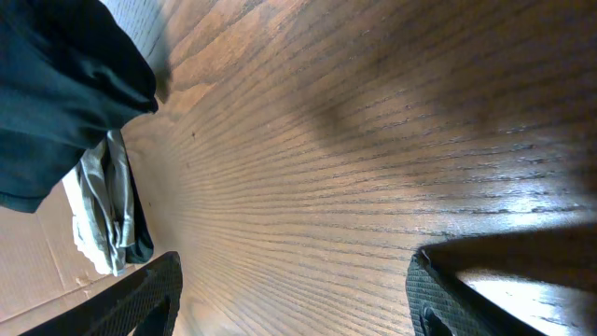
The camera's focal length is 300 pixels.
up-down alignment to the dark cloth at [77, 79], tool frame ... up 4 centimetres
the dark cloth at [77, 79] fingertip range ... 18 centimetres
